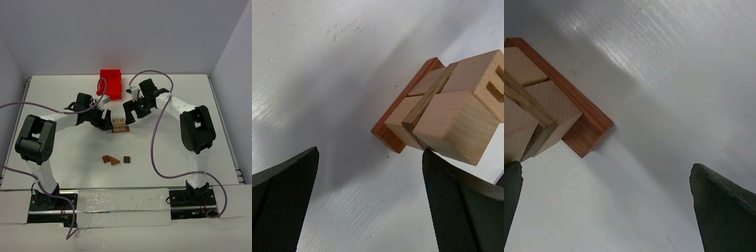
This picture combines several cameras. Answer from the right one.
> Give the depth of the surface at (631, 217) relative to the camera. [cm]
21.3
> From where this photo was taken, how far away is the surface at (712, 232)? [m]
0.115
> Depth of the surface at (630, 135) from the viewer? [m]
0.195
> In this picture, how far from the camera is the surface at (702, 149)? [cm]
18.2
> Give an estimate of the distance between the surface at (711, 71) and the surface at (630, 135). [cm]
6.4
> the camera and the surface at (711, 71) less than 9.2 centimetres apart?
No
